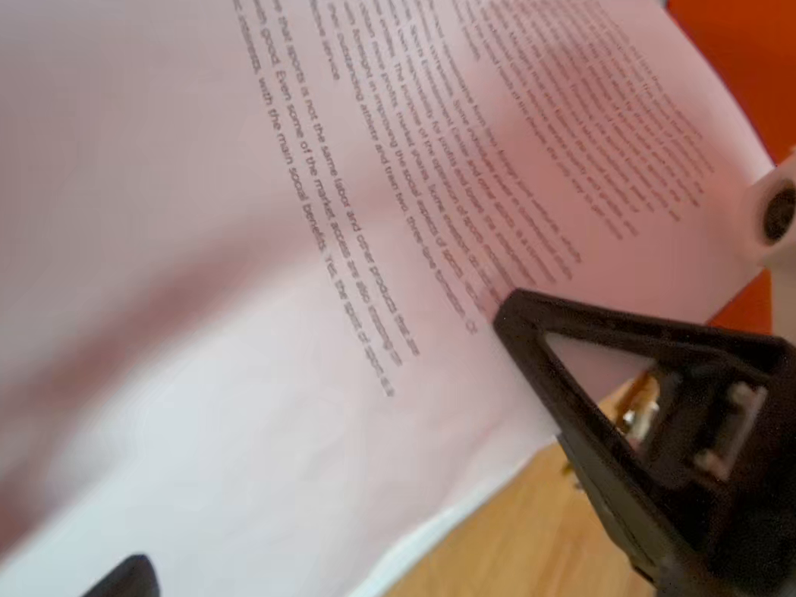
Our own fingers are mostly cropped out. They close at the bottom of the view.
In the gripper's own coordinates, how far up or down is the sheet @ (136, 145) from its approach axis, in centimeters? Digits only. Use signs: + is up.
6.3
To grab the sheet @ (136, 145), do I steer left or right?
left
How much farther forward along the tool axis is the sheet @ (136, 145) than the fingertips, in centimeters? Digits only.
5.4
